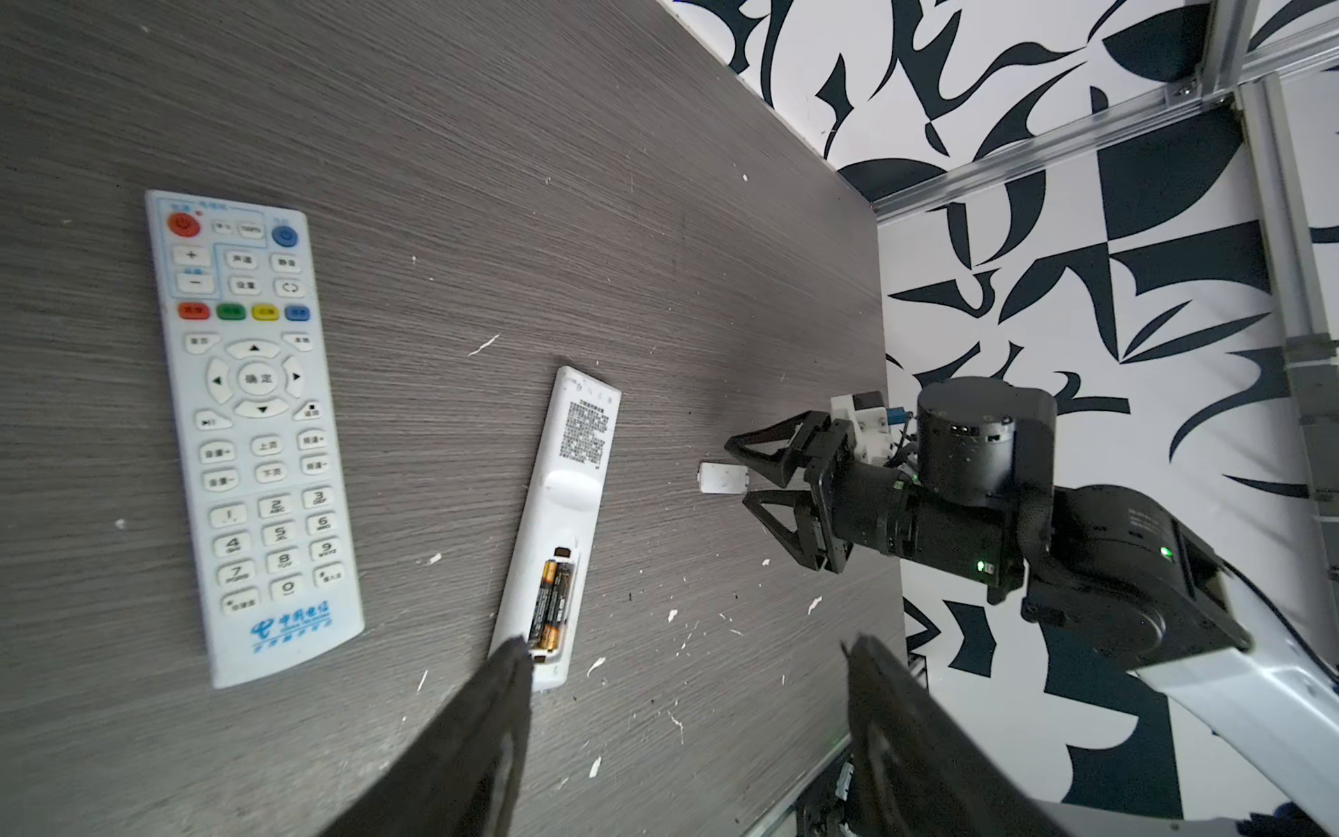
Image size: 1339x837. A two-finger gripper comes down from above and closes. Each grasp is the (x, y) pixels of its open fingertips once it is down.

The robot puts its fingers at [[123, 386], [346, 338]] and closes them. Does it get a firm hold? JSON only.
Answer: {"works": true}

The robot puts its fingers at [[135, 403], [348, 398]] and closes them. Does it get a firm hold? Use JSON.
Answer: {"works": true}

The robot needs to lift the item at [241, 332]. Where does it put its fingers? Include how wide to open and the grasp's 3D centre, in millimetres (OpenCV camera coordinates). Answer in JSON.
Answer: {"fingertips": [[134, 447], [356, 422]], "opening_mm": 71, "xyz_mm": [-186, 14, 204]}

